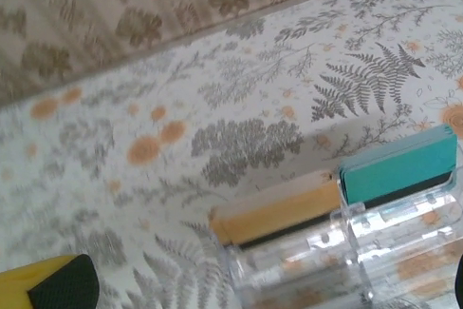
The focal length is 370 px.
1. The teal card at pixel <399, 167> within 0.3 meters of the fingers' ends?
a: No
b: Yes
b: Yes
2. The orange card at pixel <273, 212> within 0.07 meters of the fingers' ends?
a: No
b: Yes
a: No
